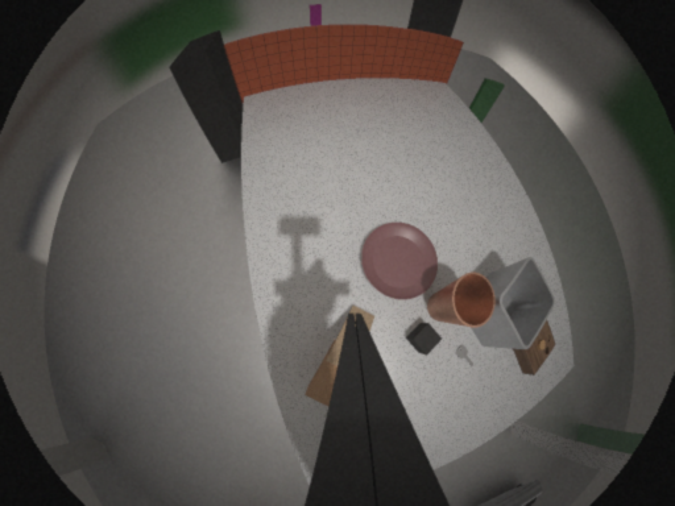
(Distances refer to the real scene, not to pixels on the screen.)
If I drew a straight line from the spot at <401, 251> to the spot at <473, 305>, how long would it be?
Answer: 16.1 cm
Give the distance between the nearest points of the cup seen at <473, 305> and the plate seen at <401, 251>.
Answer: 1.5 cm
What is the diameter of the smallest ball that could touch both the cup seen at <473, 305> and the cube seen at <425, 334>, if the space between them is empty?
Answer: 1.8 cm
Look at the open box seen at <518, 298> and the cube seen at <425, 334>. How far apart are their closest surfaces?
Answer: 7.5 cm
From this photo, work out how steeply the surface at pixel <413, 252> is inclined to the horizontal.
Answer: 1°
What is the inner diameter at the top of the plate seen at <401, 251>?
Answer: 13.8 cm
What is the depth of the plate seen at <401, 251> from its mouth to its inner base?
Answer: 1.4 cm
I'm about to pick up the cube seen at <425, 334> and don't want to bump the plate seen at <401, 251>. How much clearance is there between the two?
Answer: 4.6 cm
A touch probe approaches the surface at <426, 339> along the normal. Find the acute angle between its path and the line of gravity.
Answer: 1°
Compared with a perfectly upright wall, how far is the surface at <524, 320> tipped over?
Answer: 0°
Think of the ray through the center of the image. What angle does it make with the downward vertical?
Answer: 18°
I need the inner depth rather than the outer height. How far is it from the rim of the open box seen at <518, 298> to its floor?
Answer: 10.9 cm
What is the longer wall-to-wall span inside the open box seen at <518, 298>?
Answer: 11.5 cm
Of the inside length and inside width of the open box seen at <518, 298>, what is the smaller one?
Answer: 10.0 cm
